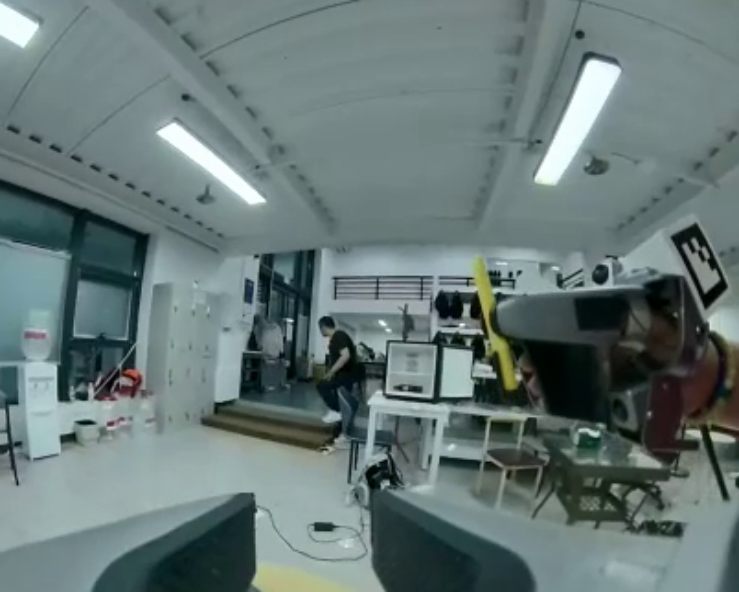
> I'm wondering how far pixel (416, 120) is from pixel (89, 455).
A. 2.21m
B. 3.88m
C. 6.82m
D. 1.26m
B
> From this vantage point, how far off is pixel (89, 455)?
A. 0.67m
B. 1.37m
B
> Along the viewing direction, how far away is pixel (416, 120)?
A. 2.02m
B. 16.61m
C. 4.07m
D. 8.22m
A
